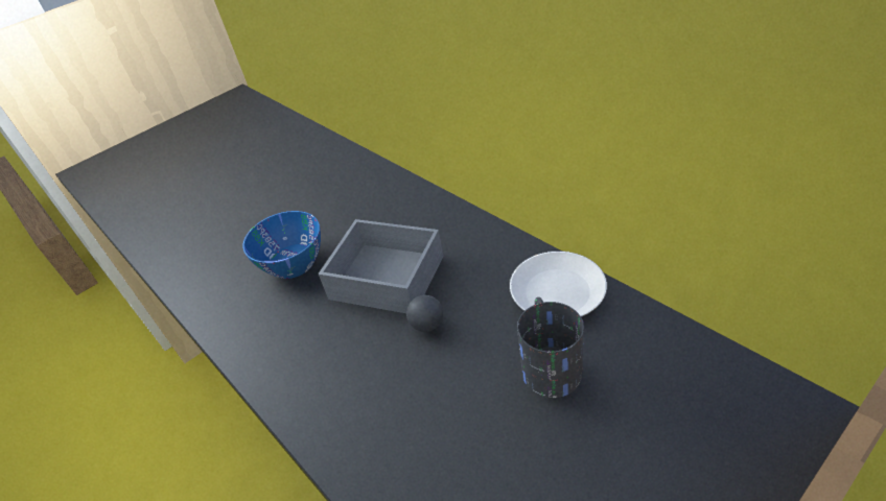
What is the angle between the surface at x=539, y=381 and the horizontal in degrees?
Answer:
89
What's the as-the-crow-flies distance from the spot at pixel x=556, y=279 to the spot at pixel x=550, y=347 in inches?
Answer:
5.6
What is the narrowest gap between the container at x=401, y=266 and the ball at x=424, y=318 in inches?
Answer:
0.2
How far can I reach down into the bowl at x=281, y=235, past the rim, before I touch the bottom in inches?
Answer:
2.4
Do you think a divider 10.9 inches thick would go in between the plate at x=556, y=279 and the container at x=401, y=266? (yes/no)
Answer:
No.
